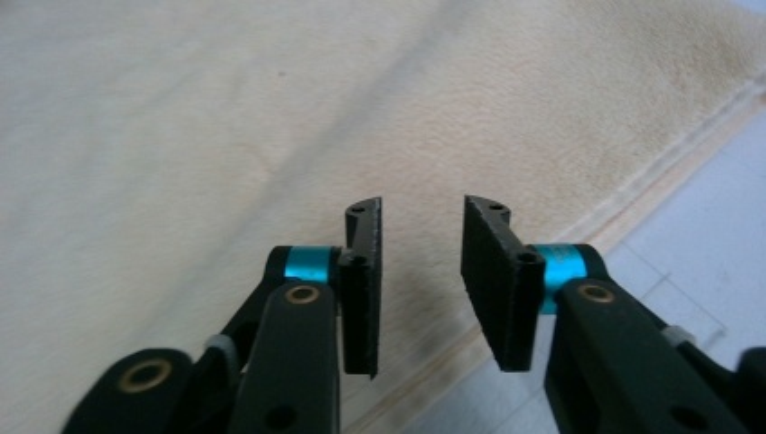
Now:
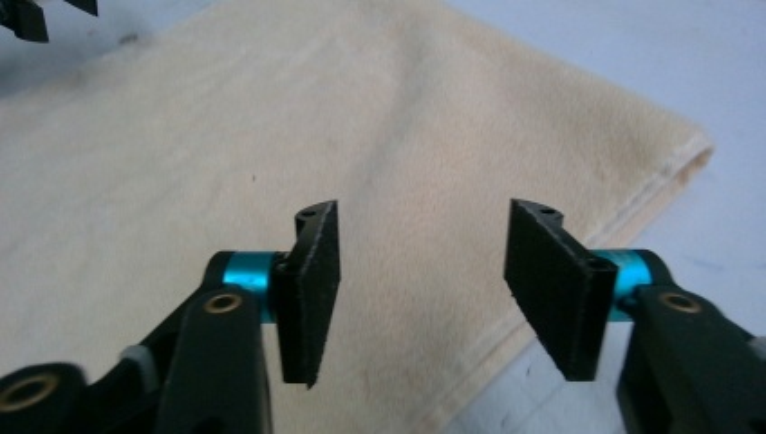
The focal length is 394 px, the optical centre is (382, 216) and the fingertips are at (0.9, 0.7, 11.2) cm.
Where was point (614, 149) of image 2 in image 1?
[699, 57]
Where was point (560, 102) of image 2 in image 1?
[633, 7]
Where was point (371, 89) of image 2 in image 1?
out of view
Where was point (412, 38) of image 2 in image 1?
out of view
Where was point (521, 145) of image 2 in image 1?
[586, 53]
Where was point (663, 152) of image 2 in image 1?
[761, 59]
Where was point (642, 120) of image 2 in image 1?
[735, 23]
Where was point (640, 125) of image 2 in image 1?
[733, 29]
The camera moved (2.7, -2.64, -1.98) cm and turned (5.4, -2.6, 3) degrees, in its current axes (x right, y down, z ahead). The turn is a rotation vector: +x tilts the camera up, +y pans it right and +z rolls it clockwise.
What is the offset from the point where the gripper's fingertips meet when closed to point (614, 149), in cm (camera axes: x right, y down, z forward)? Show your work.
In image 1: (699, 57)
Lens distortion: small
Corrected for the turn = (699, 57) rotated by (-5.4, 2.6, -3) degrees = (710, 77)
Shift in x = 710 − 614 = 96 px
Pixels from centre = 710 − 382 = 328 px
Depth = (focal length × move right − pixels from centre × move ahead) / shift = (394 × 2.7 − 328 × (-1.98)) / 96 = (1063.8 − (-649.44)) / 96 = 1713.24 / 96 = 17.8 cm
Right of the camera = (x − centre x) × depth / focal length = (614 − 382) × 17.8 / 394 = 10.5 cm
Down from the camera = (y − centre y) × depth / focal length = (149 − 216) × 17.8 / 394 = -3.0 cm
From the fingertips = (right, down, depth) − fingertips = (10.5, -3.0, 17.8) − (0.9, 0.7, 11.2) = (9.6, -3.7, 6.6) cm
Would closing now pinch that exact spot? no
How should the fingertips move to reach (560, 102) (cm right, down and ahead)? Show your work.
In image 1: (633, 7)
Lens distortion: small
Corrected for the turn = (633, 7) rotated by (-5.4, 2.6, -3) degrees = (636, 34)
Shift in x = 636 − 560 = 76 px
Pixels from centre = 636 − 382 = 254 px
Depth = (focal length × move right − pixels from centre × move ahead) / shift = (394 × 2.7 − 254 × (-1.98)) / 76 = (1063.8 − (-502.92)) / 76 = 1566.72 / 76 = 20.6 cm
Right of the camera ≈ 9.4 cm
Down from the camera ≈ -6.0 cm
From the fingertips = (right, down, depth) − fingertips = (9.4, -6.0, 20.6) − (0.9, 0.7, 11.2) = (8.5, -6.7, 9.4) cm
Would closing now pinch that exact spot? no
